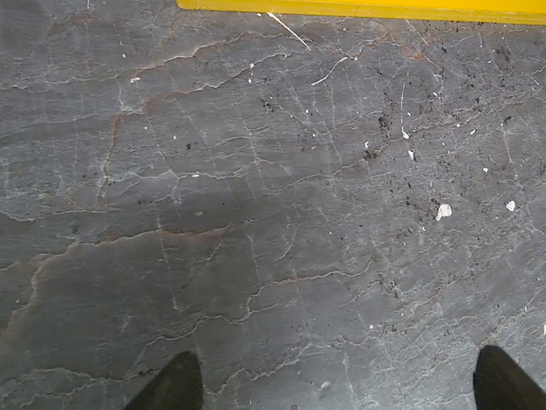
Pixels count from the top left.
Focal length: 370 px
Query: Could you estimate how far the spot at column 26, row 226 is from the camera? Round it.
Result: I'd estimate 19 centimeters.
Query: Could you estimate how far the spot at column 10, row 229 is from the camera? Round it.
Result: I'd estimate 19 centimeters.
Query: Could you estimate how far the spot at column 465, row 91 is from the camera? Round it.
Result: I'd estimate 24 centimeters.
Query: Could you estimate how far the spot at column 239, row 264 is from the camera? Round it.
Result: I'd estimate 20 centimeters.
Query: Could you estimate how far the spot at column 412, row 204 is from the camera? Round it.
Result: I'd estimate 22 centimeters.
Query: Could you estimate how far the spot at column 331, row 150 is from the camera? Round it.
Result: I'd estimate 22 centimeters.
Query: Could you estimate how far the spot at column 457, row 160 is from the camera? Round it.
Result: Approximately 23 centimeters.
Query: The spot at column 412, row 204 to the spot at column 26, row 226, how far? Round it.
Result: I get 19 centimeters.
